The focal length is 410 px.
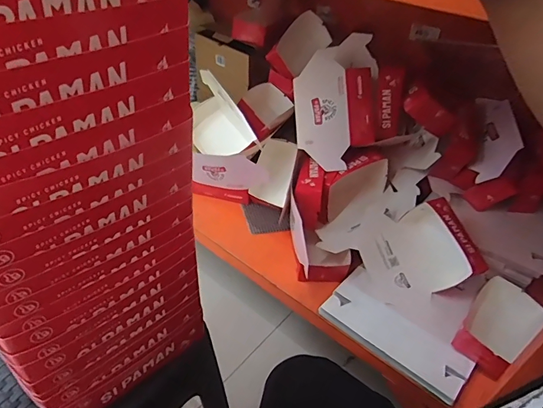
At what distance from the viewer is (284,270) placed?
3.135 feet

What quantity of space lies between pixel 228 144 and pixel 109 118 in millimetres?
876

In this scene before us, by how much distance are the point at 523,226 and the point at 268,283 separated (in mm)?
607

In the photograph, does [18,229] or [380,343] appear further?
[380,343]

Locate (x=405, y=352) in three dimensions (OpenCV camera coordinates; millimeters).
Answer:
(254, 284, 796)

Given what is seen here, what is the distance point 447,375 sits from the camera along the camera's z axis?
2.513 feet

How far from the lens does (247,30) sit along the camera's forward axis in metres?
1.208

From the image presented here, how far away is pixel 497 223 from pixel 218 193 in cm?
69.4

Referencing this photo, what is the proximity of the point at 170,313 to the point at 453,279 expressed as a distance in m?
0.697

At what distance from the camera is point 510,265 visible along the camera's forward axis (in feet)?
2.979

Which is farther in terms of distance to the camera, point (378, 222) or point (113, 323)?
point (378, 222)

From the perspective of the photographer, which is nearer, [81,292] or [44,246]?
[44,246]

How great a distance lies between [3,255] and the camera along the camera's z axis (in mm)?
251

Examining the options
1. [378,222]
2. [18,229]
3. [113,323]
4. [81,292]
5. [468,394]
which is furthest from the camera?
[378,222]

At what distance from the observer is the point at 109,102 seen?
0.243 meters

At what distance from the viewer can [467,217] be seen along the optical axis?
98.1 cm

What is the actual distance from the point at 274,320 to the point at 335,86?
0.604 metres

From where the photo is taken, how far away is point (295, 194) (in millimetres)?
941

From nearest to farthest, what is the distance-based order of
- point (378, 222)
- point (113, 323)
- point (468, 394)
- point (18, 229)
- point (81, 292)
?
point (18, 229) → point (81, 292) → point (113, 323) → point (468, 394) → point (378, 222)

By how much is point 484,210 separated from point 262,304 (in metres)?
0.592

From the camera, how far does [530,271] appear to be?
2.937 ft

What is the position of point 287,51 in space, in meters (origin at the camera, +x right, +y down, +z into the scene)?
(0.043, -0.417, 1.114)

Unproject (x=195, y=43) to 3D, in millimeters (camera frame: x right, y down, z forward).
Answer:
(-253, -533, 1334)
